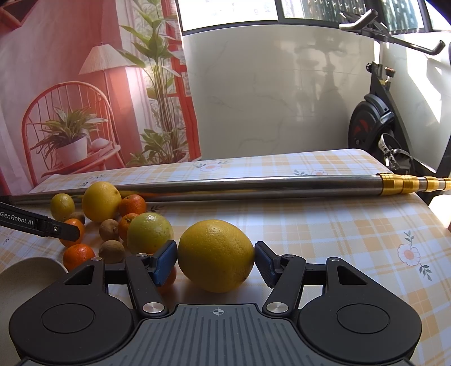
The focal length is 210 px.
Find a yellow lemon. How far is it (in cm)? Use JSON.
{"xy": [216, 255], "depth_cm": 11.8}
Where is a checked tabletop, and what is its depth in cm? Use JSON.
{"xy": [338, 239], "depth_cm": 18.2}
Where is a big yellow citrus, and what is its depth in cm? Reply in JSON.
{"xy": [101, 201], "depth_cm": 24.7}
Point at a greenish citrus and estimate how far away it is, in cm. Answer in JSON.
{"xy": [149, 236], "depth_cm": 17.5}
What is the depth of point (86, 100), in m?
0.669
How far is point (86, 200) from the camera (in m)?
0.249
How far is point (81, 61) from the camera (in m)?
0.581
